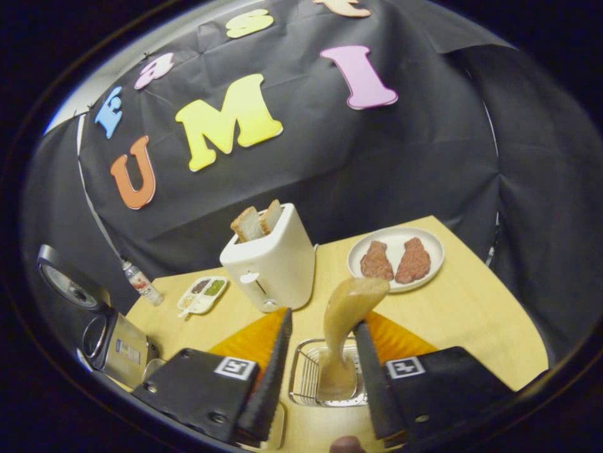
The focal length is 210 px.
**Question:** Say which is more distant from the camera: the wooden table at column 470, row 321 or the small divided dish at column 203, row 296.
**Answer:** small divided dish

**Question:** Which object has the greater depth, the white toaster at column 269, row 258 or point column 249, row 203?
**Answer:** point column 249, row 203

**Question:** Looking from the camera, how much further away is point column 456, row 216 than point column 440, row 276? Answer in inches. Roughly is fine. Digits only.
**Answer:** 12

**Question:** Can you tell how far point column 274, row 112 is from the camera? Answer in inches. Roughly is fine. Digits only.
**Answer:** 21

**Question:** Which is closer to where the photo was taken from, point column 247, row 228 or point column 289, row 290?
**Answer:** point column 289, row 290

